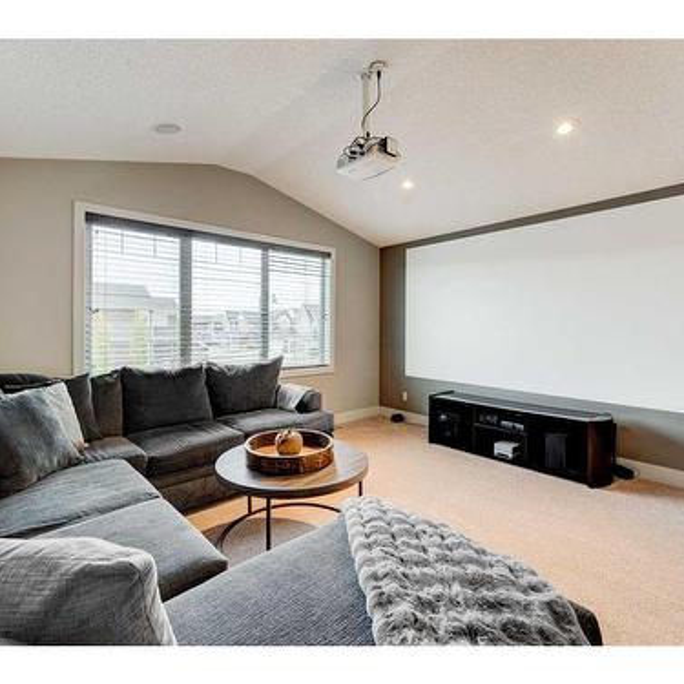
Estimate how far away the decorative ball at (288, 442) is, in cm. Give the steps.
Edges: (274, 442), (303, 442)
Real size ≈ 14.8 cm
Size in pixels = 303 − 274 = 29 px
Focal length ≈ 420 px
Distance from the camera = focal length × real size / size in pixels = 420 × 14.8 / 29 = 214.3 cm
